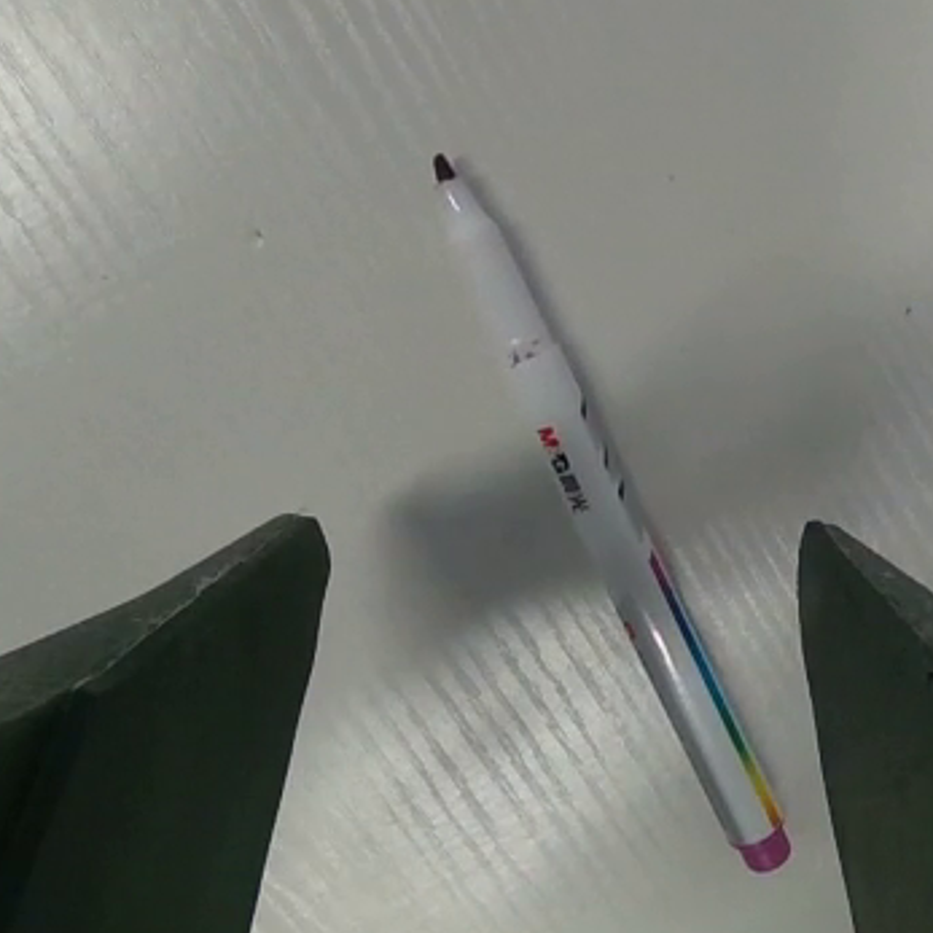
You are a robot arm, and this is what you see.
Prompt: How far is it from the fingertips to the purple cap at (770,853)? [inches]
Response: 2.9

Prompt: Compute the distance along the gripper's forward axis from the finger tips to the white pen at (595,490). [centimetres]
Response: 1.7

